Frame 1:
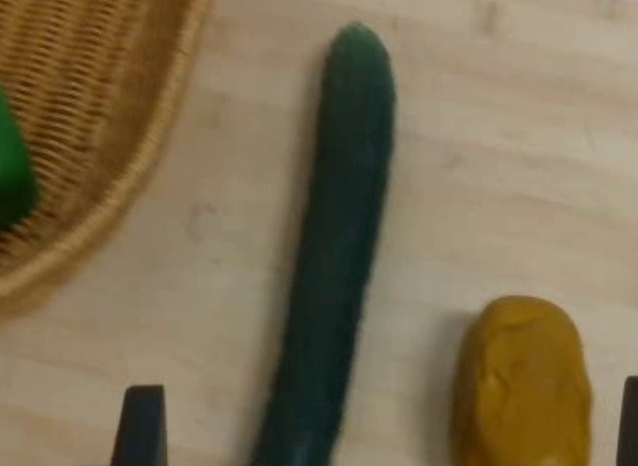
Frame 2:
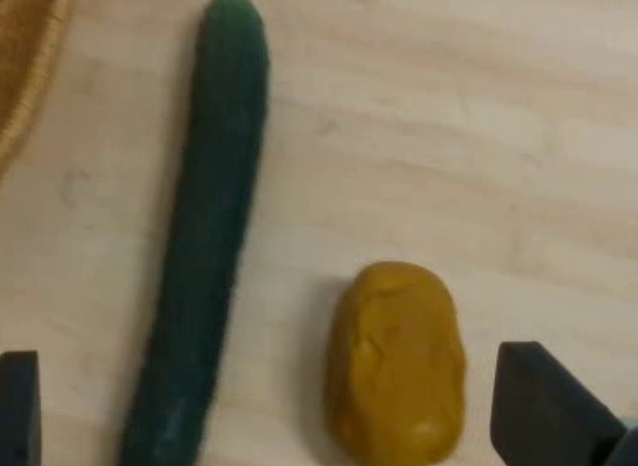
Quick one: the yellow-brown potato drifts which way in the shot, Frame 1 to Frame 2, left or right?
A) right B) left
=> B
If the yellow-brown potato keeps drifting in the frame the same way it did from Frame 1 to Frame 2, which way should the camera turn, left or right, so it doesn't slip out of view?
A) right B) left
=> B
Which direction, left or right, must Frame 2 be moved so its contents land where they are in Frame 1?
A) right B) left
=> A
